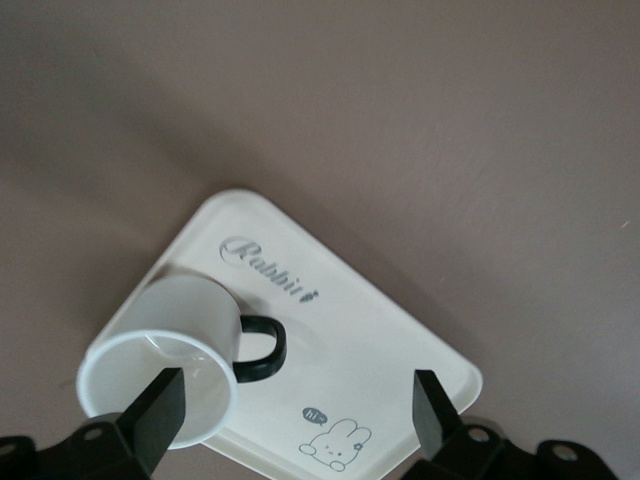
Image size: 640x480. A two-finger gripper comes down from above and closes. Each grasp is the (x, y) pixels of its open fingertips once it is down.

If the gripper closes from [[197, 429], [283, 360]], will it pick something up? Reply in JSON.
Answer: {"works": false, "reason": "slips"}

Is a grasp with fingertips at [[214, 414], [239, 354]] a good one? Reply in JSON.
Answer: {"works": false, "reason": "finger_hits_object"}

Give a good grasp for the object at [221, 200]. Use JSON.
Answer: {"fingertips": [[170, 411], [253, 336]]}

